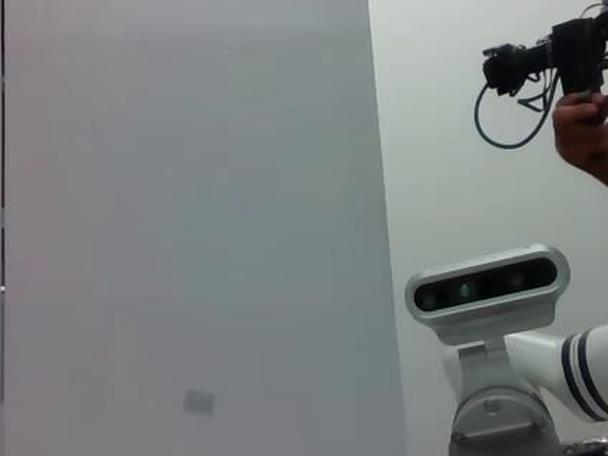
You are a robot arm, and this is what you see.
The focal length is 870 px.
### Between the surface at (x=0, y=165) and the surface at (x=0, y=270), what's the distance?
0.098 m

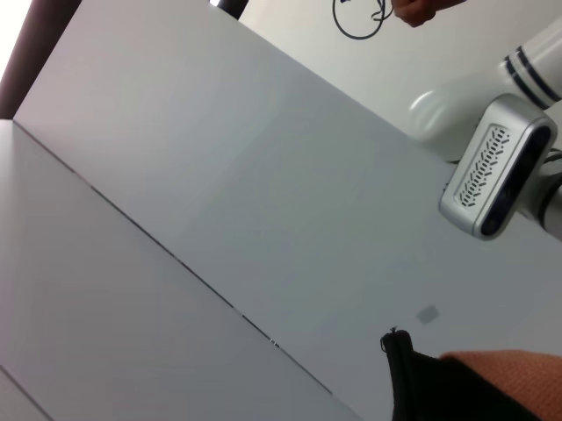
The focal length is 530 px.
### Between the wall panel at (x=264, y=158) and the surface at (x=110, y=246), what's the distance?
0.254 m

